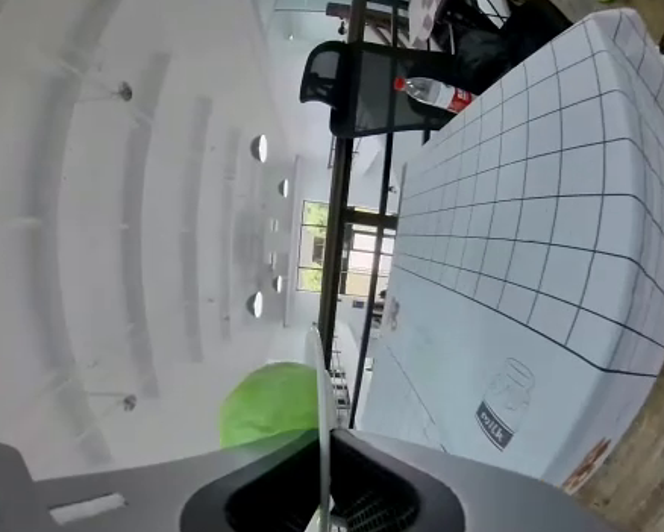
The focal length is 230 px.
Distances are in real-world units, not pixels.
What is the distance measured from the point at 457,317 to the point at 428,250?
0.763ft

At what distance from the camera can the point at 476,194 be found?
424mm

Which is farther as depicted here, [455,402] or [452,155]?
[452,155]

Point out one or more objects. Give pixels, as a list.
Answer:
- checked tablecloth (555, 225)

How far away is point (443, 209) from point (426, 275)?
17.6 cm

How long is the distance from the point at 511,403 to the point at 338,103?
3.228 feet

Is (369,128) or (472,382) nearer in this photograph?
(472,382)

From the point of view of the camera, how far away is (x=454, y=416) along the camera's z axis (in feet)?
1.175

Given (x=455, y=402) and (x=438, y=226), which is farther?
(x=438, y=226)

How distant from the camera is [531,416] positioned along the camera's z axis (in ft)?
0.663

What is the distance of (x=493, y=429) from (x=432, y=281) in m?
0.374

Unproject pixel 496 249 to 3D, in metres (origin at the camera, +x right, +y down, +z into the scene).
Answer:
(0.281, -0.038, 0.351)

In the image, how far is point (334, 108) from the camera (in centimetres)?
78.7

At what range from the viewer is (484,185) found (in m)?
0.401

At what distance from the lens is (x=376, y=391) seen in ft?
2.759

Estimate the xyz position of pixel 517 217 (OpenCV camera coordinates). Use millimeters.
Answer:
(290, -88, 310)

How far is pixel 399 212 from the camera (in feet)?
2.889

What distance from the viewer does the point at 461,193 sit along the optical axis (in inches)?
18.92
